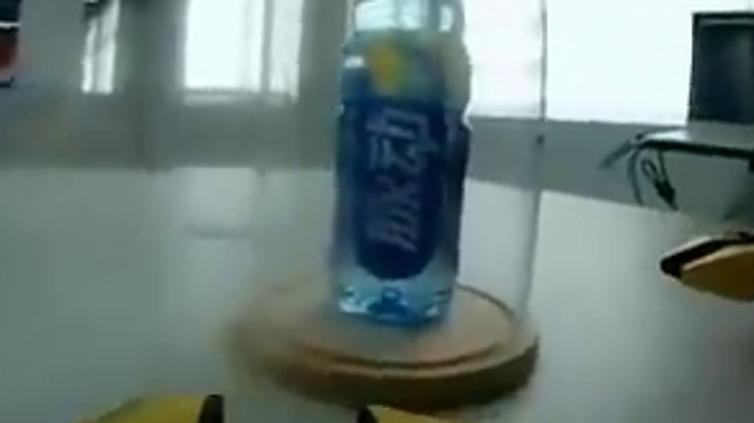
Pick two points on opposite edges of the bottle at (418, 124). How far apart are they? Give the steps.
Real size: about 6.4 cm
Edge pixels: (339, 121), (466, 127)
Size in the image = sqrt((466 - 339)^2 + (127 - 121)^2) = 127 px
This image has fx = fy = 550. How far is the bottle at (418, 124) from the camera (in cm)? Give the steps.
Depth = focal length * real size / size in the image = 550 * 6.4 / 127 = 27.7 cm
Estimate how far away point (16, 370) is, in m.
0.21
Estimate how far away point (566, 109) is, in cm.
149.8
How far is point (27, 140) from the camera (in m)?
1.05
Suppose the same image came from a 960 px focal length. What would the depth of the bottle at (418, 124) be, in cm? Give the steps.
Depth = focal length * real size / size in the image = 960 * 6.4 / 127 = 48.4 cm
